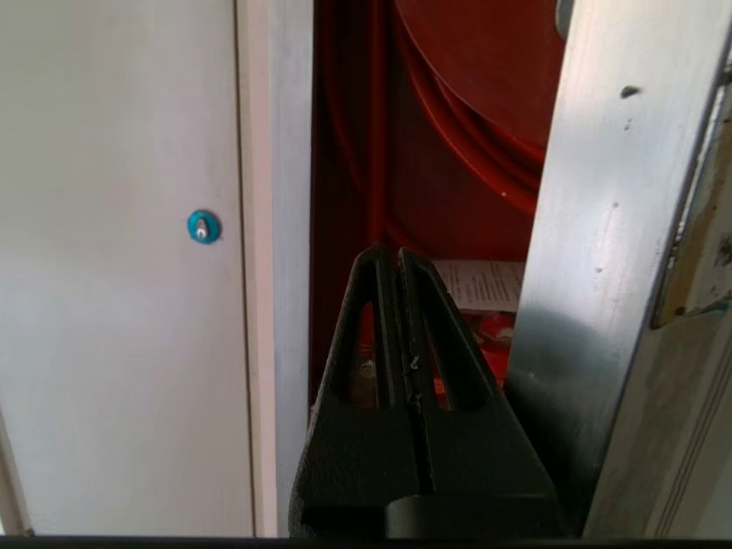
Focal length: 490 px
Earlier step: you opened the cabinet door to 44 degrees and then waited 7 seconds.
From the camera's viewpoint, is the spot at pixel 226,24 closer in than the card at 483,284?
No
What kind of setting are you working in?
You are in front of a metal-framed cabinet with a red interior, next to a white panel.
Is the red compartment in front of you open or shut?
It is open, so its inside can be seen.
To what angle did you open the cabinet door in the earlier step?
44 degrees
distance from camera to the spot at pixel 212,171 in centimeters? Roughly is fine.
69
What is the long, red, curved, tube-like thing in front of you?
A red hose
